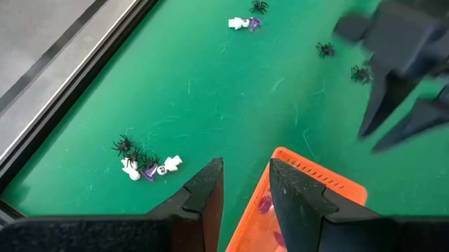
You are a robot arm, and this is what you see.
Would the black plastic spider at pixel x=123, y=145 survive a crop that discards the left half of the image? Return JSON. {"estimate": "no"}
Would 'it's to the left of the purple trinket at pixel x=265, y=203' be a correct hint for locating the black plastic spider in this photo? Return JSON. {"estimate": "yes"}
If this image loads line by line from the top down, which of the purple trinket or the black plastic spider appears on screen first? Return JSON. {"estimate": "the black plastic spider"}
